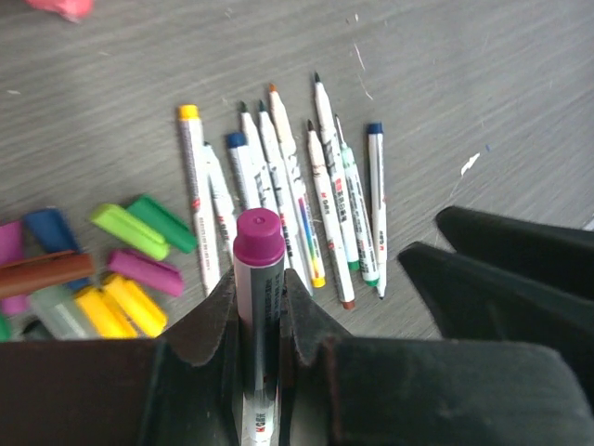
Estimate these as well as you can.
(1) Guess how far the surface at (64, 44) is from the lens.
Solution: Somewhere near 6.9 in.
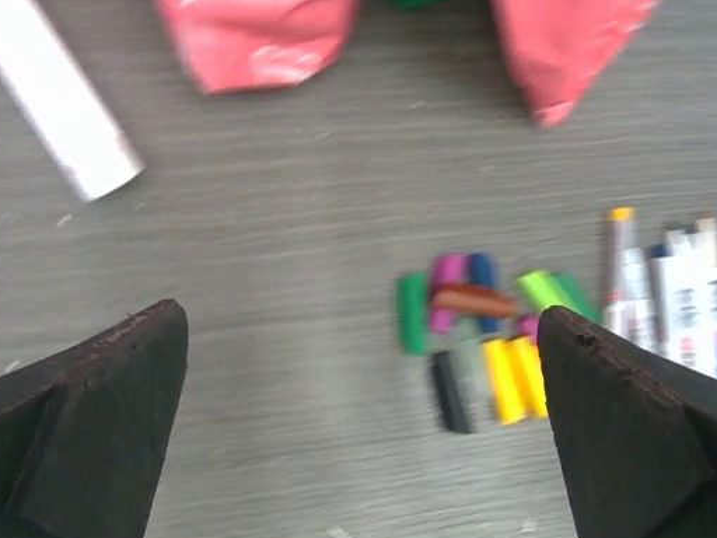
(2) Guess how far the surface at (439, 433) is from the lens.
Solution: Somewhere near 12.0 in.
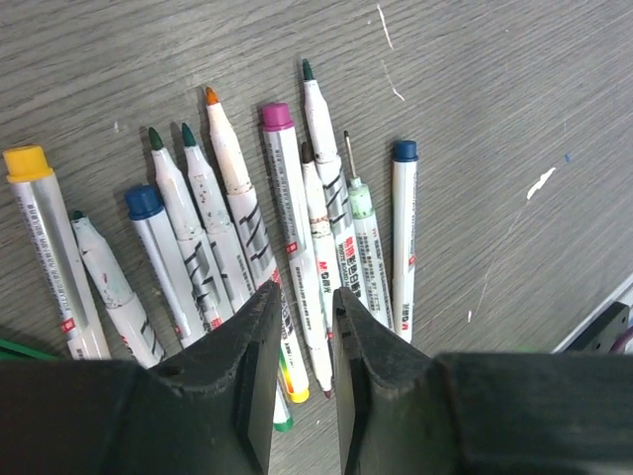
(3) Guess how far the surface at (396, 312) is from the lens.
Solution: Somewhere near 8.1 in.
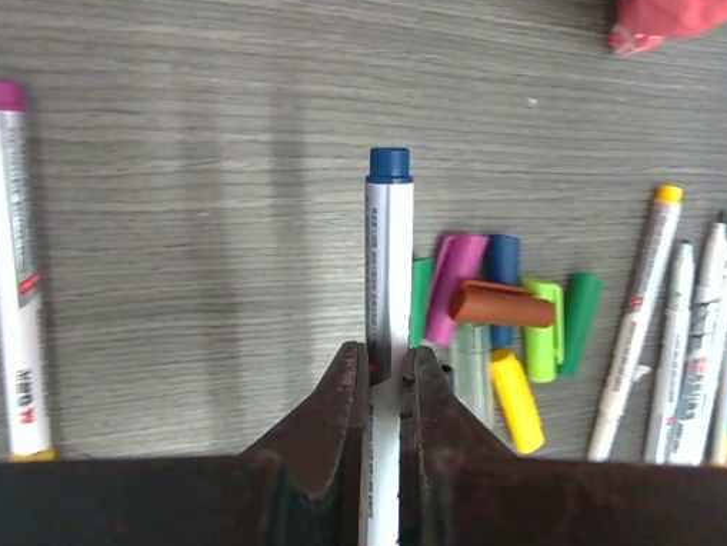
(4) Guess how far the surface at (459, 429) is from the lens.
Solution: Somewhere near 3.5 in.
